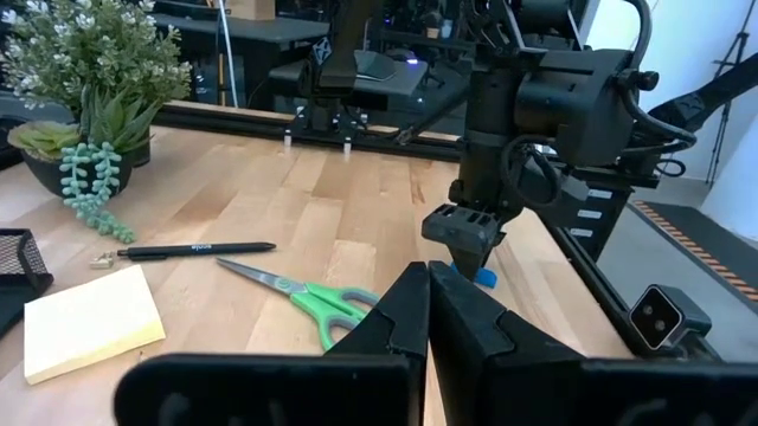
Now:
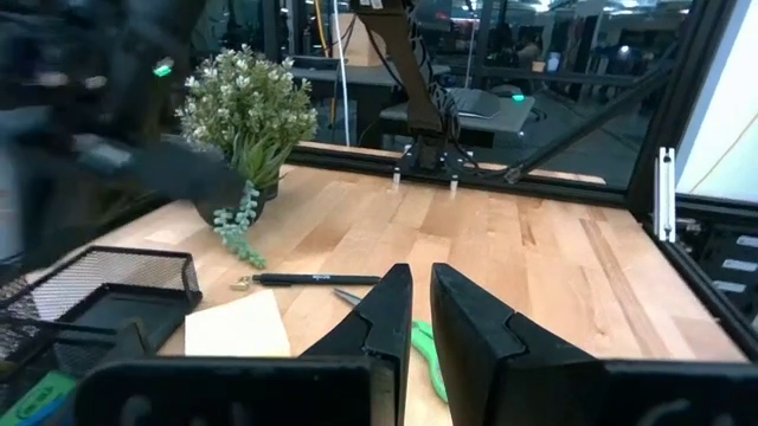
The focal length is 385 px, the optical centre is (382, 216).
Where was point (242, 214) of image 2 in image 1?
[100, 182]
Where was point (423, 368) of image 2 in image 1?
[312, 328]
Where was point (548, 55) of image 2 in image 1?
[442, 22]
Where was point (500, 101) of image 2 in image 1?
[394, 64]
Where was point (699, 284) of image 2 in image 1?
[558, 231]
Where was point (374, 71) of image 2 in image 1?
[262, 26]
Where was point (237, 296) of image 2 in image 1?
[98, 275]
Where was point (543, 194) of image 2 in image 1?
[432, 155]
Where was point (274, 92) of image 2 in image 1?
[131, 39]
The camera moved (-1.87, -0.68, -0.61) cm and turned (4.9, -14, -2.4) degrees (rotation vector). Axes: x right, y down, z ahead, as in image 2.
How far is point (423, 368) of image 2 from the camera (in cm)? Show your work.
Same point in image 1: (312, 328)
Lens distortion: small
Without the rotation = (312, 328) rotated by (-4.9, 14, 2.4) degrees = (401, 362)
Parallax in x = 401 - 423 = -22 px
Pixels from centre = 401 - 382 = 19 px
Depth = (focal length * move right - pixels from centre * move ahead) / parallax = (385 * (-1.87) - 19 * (-0.61)) / (-22) = (-719.95 - (-11.59)) / (-22) = -708.36 / (-22) = 32.2 cm
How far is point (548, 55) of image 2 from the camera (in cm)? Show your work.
Same point in image 1: (442, 22)
Lens distortion: small
Without the rotation = (442, 22) rotated by (-4.9, 14, 2.4) degrees = (548, 54)
Parallax in y = 54 - 55 = -1 px, too small to triangulate
Estimated depth ≈ 309.8 cm
